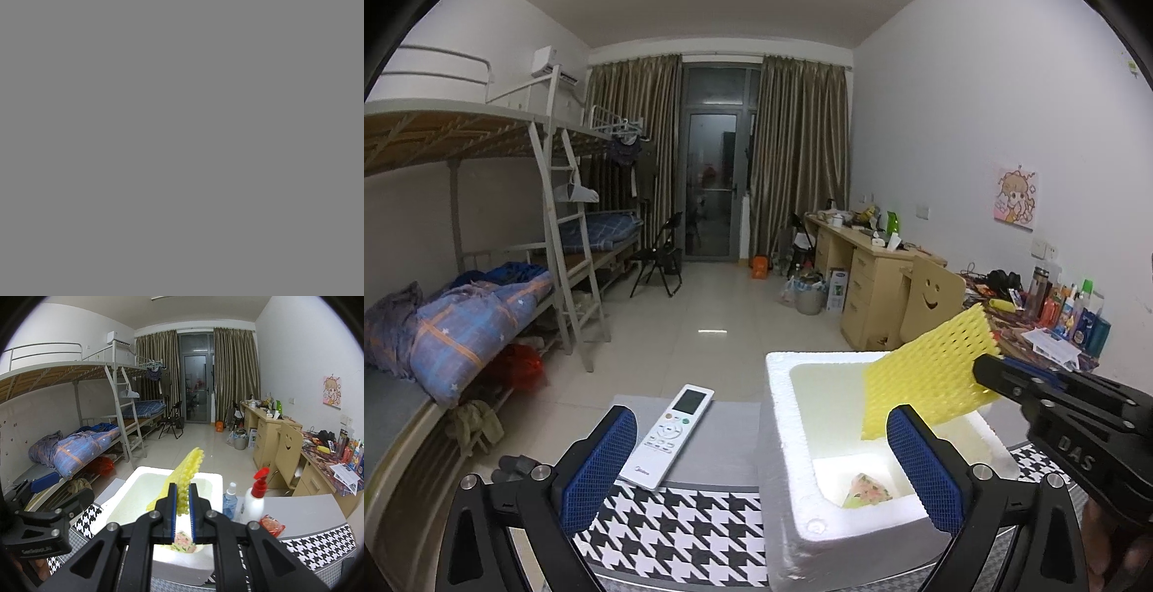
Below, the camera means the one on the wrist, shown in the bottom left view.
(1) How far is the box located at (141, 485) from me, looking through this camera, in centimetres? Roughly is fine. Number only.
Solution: 26
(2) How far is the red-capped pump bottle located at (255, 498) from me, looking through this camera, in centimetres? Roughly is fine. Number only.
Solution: 21
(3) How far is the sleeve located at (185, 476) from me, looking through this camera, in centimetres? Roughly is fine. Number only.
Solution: 13
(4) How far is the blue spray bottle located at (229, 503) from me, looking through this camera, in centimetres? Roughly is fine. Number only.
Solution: 29
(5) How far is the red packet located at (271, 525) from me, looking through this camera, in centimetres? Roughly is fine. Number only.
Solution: 27
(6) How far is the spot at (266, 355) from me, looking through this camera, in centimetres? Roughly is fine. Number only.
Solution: 212
